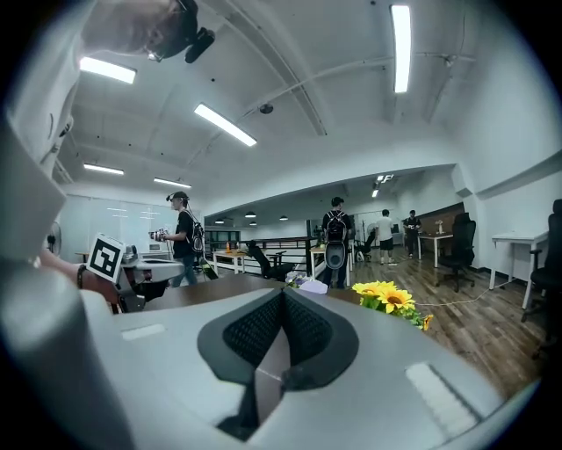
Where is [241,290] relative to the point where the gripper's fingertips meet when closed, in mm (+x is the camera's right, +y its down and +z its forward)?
(-248, 358, 625)

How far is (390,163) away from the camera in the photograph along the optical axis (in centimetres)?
196.5

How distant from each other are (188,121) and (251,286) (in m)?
3.446

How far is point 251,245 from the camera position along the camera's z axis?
2.533 metres

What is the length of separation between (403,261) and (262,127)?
5.159 meters

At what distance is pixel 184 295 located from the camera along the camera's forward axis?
600mm

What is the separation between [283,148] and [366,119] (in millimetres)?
2120

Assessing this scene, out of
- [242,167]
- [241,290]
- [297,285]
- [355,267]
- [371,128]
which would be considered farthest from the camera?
[242,167]

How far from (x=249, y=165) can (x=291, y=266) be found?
321.6 centimetres

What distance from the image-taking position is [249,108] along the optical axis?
6.748ft

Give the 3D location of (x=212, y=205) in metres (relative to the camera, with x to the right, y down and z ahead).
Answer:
(-2.894, -0.724, 4.978)

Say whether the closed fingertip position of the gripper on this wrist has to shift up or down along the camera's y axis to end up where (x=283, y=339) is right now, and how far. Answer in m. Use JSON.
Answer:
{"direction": "down", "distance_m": 0.293}

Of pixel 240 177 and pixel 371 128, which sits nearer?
pixel 371 128

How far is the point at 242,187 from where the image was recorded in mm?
4031

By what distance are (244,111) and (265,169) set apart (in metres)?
1.627

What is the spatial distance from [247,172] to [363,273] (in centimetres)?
433.1

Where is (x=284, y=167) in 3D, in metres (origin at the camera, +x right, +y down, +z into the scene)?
(0.005, -1.424, 3.229)

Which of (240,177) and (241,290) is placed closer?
(241,290)

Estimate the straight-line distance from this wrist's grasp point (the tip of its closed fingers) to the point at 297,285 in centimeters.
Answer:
41.3

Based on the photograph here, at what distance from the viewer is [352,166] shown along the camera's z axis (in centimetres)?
236.8

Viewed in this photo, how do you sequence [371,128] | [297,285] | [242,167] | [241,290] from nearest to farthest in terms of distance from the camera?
[297,285] < [241,290] < [371,128] < [242,167]

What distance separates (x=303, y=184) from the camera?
295.8 centimetres

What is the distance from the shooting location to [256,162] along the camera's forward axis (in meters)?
3.710

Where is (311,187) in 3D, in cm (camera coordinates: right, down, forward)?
(62.1, -80.0, 289.8)

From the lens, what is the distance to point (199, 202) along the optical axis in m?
5.005

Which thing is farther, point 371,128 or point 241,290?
point 371,128

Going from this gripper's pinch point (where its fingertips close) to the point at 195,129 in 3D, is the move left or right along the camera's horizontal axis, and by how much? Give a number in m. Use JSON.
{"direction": "left", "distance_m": 2.046}
